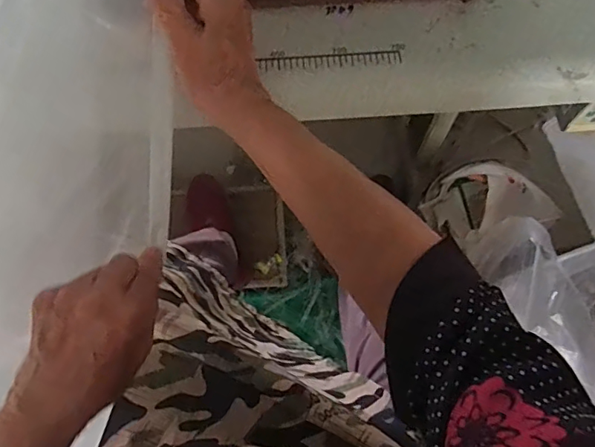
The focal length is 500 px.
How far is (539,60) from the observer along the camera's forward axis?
1.392 feet

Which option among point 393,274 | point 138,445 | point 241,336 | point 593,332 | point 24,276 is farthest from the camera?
point 593,332

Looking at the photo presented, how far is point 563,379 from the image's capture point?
0.846 feet

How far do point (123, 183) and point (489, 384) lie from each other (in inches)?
11.02

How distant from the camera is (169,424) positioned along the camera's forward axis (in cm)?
49.0

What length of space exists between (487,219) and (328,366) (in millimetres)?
475

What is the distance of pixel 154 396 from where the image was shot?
0.503 m

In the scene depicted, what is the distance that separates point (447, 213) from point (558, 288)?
26.3cm

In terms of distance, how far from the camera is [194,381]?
1.690ft

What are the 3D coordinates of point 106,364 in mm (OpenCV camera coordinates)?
(-119, 88, 309)

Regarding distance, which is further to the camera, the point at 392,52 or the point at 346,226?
the point at 392,52

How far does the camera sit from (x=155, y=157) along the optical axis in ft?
1.220

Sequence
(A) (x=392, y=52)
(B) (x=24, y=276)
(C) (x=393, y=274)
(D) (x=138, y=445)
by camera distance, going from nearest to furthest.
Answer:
1. (C) (x=393, y=274)
2. (B) (x=24, y=276)
3. (A) (x=392, y=52)
4. (D) (x=138, y=445)

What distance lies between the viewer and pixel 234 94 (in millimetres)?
345

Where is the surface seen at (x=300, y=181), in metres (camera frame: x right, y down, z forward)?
(0.002, -0.028, 0.335)

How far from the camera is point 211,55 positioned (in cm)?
33.8

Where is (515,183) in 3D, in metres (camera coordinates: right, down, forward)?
(0.438, -0.080, 0.999)

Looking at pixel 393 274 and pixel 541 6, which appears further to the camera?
pixel 541 6

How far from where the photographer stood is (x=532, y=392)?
24.6 cm

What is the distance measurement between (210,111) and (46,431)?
232 millimetres

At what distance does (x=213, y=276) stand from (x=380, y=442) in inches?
16.74

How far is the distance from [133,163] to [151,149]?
0.057 ft

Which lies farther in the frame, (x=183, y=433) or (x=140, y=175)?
(x=183, y=433)
